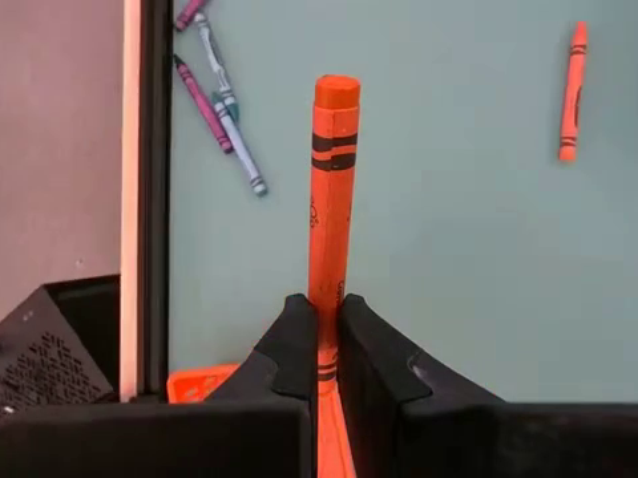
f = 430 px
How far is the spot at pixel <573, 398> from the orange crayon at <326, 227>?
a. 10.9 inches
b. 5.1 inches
a
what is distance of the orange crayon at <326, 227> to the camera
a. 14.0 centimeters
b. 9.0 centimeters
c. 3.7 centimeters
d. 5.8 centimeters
b
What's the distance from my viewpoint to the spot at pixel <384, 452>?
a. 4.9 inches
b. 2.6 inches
b
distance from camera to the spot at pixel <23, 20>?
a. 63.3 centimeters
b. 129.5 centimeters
b
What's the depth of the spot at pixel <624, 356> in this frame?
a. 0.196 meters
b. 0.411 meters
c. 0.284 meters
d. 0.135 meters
c
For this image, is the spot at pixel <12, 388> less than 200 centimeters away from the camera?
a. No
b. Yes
b
